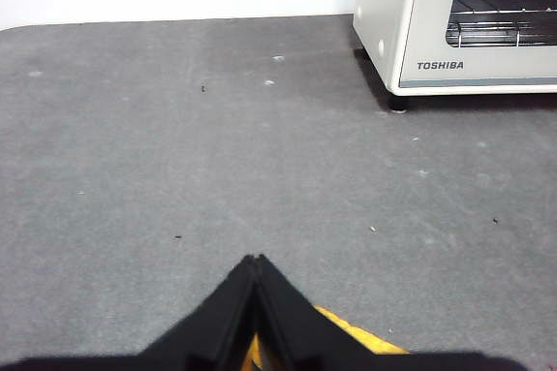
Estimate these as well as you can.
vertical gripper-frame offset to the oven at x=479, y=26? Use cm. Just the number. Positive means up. 6.2
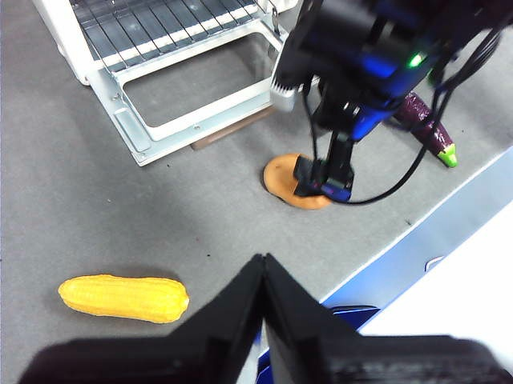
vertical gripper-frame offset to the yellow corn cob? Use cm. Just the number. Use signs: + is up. -16.5
